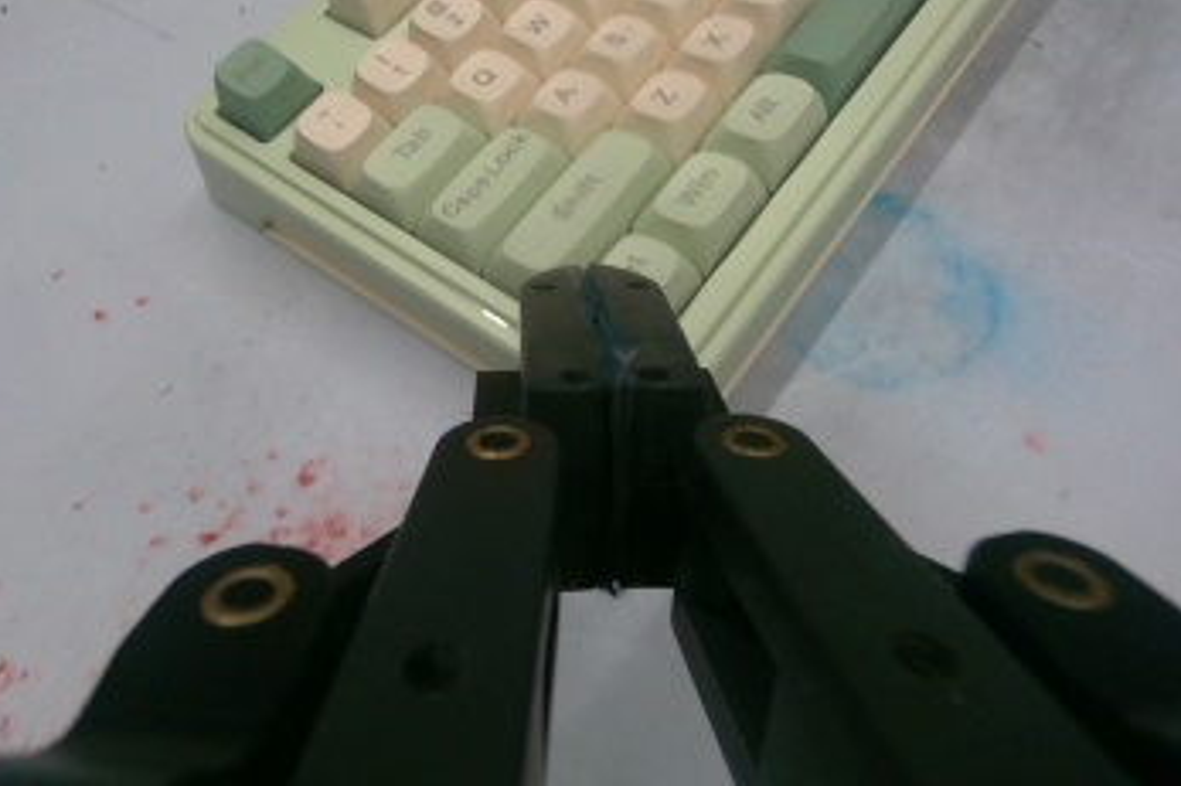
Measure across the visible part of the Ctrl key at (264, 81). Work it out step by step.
Actual size: about 2.1 cm
Endpoints: (226, 120), (288, 58)
Size in pixels = sqrt((288 - 226)^2 + (120 - 58)^2) = 88 px
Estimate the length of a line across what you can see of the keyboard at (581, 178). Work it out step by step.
Actual size: about 16.0 cm
Endpoints: (205, 178), (883, 178)
Size in pixels = 883 - 205 = 678 px
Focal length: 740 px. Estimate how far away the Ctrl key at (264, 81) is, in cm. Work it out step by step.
Distance from the camera = focal length * actual size / size in pixels = 740 * 2.1 / 88 = 17.7 cm
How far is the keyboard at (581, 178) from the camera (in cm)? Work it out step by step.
Distance from the camera = focal length * actual size / size in pixels = 740 * 16.0 / 678 = 17.5 cm
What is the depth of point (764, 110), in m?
0.146
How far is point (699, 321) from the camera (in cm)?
13.5
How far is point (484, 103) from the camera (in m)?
0.158
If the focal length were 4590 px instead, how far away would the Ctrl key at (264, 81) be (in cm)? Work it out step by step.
Distance from the camera = focal length * actual size / size in pixels = 4590 * 2.1 / 88 = 109.5 cm
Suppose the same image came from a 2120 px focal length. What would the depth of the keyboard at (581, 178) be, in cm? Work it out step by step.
Distance from the camera = focal length * actual size / size in pixels = 2120 * 16.0 / 678 = 50.0 cm
